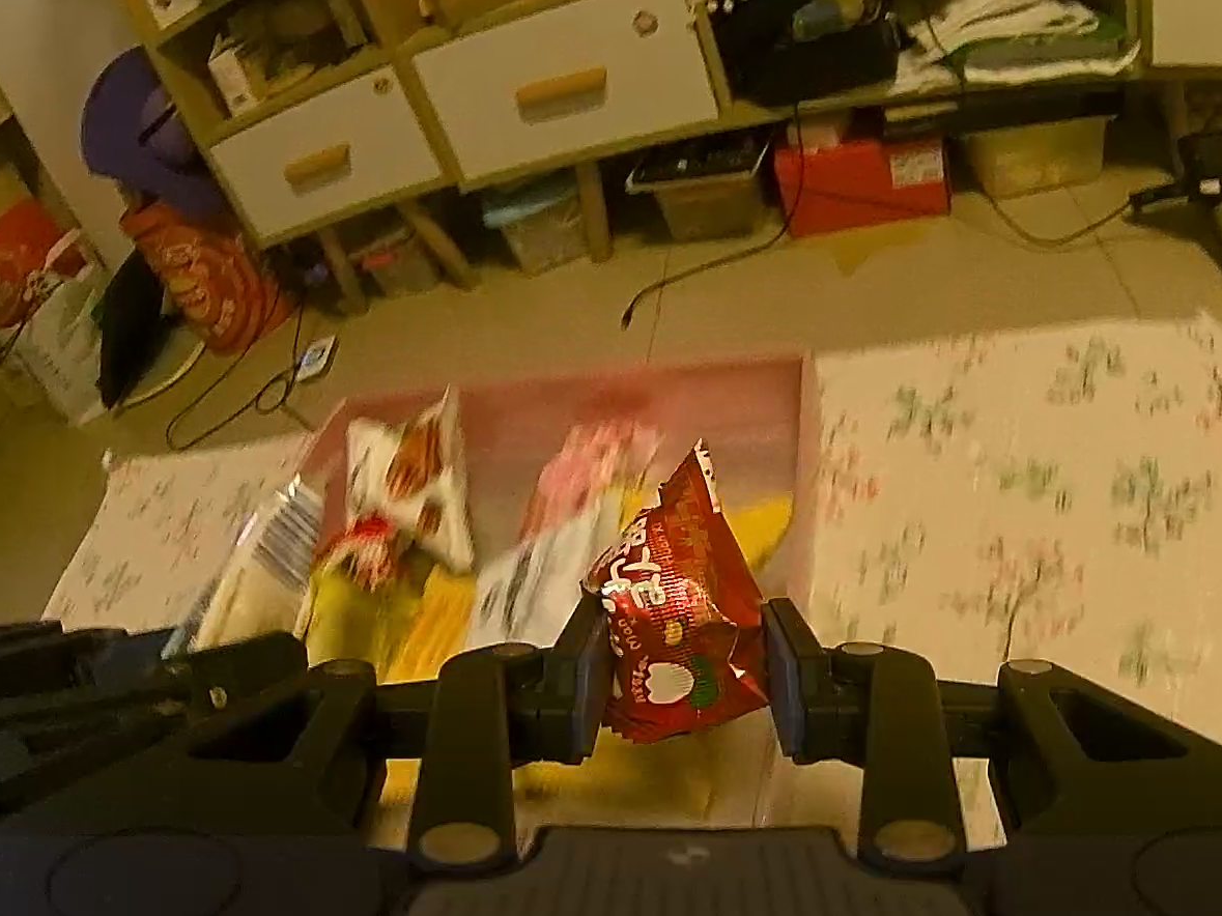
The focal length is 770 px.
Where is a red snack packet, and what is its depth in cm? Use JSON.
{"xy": [680, 613], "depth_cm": 13.5}
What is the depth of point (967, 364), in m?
0.35
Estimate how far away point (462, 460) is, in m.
0.35
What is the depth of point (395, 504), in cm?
32.0
